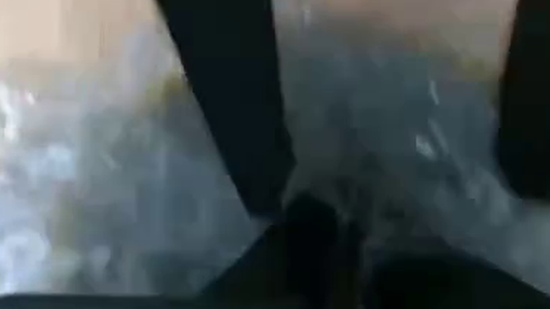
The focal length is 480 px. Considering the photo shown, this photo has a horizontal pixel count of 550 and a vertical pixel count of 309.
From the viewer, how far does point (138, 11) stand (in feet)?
0.52

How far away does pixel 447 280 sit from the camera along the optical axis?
0.06 meters

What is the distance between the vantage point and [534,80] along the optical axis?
0.06 m

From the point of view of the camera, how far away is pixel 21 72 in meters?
0.16

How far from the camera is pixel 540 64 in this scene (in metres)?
0.06

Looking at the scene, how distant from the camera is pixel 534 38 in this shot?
0.205ft

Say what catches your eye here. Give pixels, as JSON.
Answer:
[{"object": "bubble wrap", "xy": [322, 192]}]
